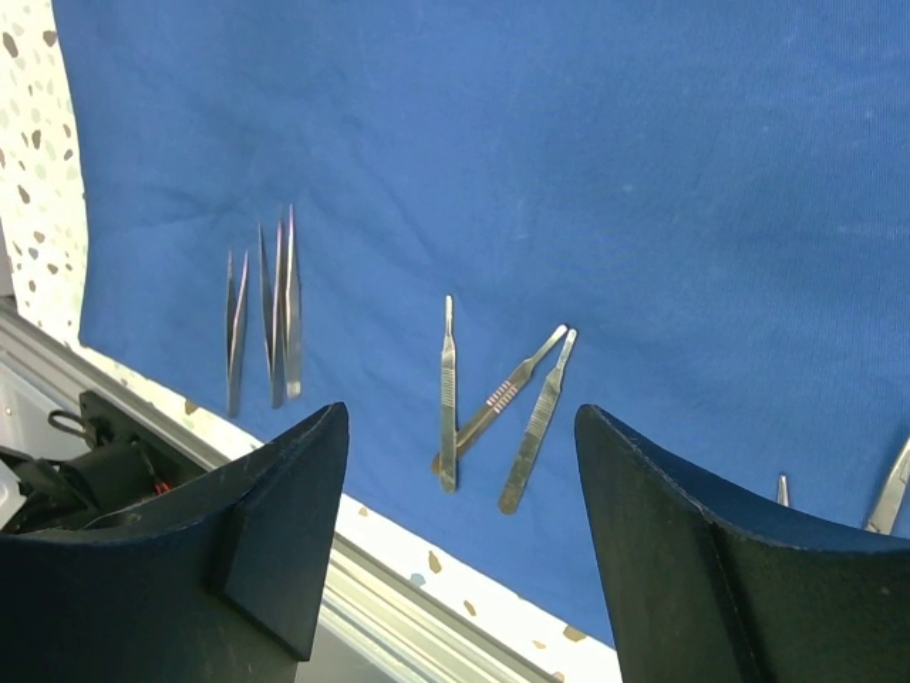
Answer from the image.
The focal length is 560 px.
Robot self-check: advance 30 cm in gripper direction; still short of the cloth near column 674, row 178?
(A) Yes
(B) No
Answer: (B)
The gripper needs to line up with the cloth; what side-to-side move does that take?
(A) 8.6 cm left
(B) 8.6 cm right
Answer: (B)
